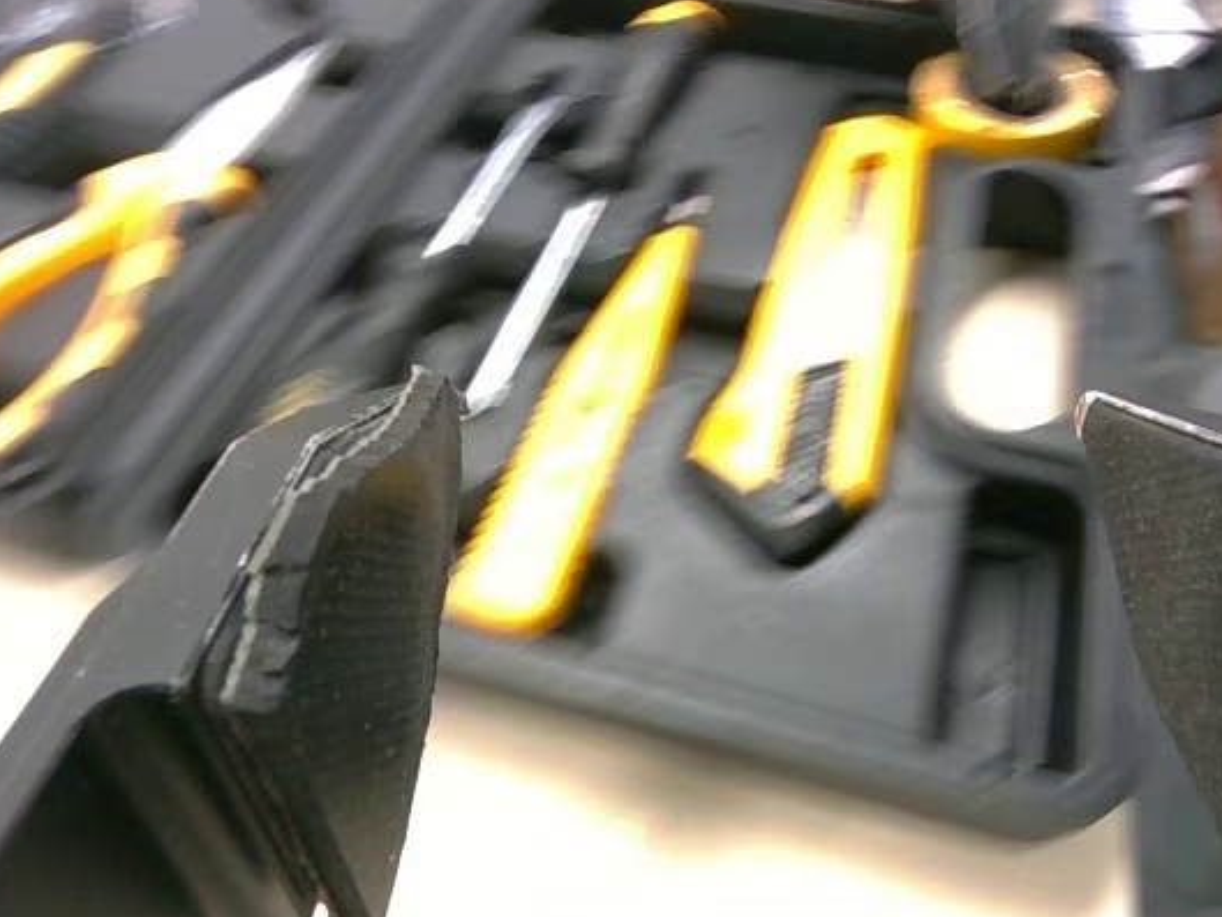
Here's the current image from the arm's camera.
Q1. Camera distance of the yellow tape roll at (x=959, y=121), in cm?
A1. 24.2 cm from the camera.

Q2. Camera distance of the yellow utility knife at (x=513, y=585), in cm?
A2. 16.9 cm from the camera.

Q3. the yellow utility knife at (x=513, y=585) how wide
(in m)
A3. I'd put it at 0.022 m.

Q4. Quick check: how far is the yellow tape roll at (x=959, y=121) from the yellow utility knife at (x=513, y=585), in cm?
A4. That's roughly 17.1 cm.

